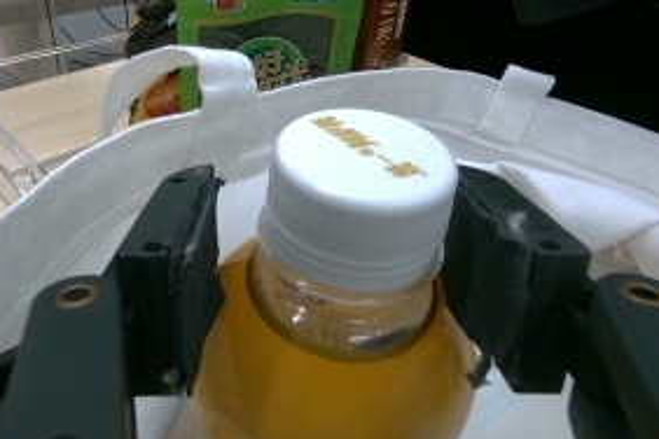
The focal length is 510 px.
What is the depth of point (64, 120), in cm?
41.2
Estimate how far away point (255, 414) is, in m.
0.078
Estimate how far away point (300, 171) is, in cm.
6.8
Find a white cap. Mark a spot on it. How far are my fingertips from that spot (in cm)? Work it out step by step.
Where the fingertips would meet: at (332, 202), depth ≈ 11.4 cm
White cap: at (361, 180), depth ≈ 6.7 cm
Forward = object depth - fingertip depth = 6.7 - 11.4 = -4.7 cm
Right of the fingertips ≈ 0.0 cm
Down from the fingertips ≈ -0.6 cm
Distance = √(forward² + right² + down²) = √((-4.7)² + 0.0² + (-0.6)²) = 4.7 cm
